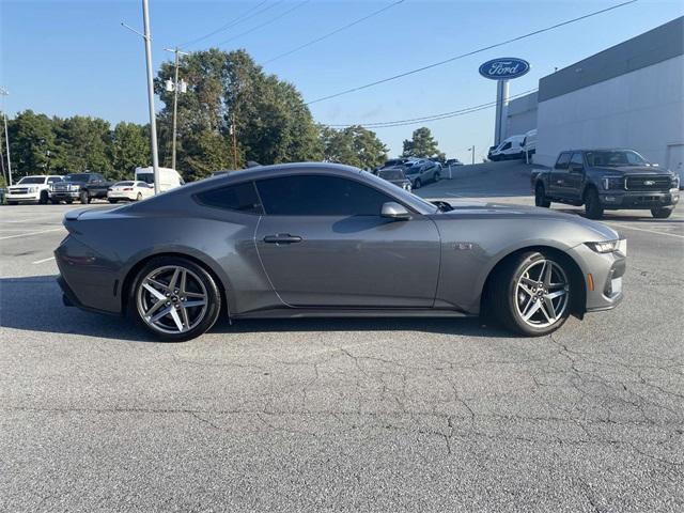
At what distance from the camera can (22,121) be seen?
68.5m

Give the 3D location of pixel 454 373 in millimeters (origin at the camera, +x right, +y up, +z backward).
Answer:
(794, -824, -3643)

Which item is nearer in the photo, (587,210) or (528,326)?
(528,326)

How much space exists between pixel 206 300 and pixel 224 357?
544 mm

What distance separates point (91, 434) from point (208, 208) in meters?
2.05

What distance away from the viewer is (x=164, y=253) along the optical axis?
4277 millimetres

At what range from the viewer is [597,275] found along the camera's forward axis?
429cm

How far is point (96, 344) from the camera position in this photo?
4.36 meters

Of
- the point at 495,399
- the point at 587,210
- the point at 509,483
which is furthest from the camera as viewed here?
the point at 587,210

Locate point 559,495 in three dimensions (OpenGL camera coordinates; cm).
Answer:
(98, -107, -233)

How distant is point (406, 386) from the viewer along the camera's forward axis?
136 inches

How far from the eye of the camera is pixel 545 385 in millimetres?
3445

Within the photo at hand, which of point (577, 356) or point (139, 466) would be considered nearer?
point (139, 466)

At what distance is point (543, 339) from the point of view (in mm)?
4312

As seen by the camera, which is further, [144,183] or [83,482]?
[144,183]

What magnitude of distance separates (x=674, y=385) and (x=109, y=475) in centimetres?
348

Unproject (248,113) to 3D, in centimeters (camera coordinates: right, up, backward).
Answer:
(-1096, 1672, -6062)

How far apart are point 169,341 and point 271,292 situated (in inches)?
38.2

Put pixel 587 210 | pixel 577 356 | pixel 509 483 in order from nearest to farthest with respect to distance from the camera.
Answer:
1. pixel 509 483
2. pixel 577 356
3. pixel 587 210

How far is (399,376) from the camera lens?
11.8 feet

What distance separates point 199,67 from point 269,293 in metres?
63.9

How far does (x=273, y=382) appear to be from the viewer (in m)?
3.57

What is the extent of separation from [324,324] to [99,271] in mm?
1977
